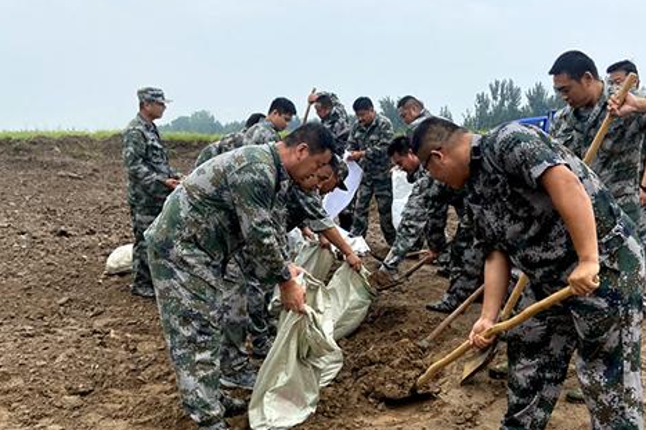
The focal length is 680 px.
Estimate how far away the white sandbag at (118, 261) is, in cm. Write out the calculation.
Edges: (119, 245), (119, 275)
Real span ≈ 27.2 cm
Span in pixels = 275 - 245 = 30 px
Depth = focal length * real span / span in pixels = 680 * 27.2 / 30 = 616.5 cm
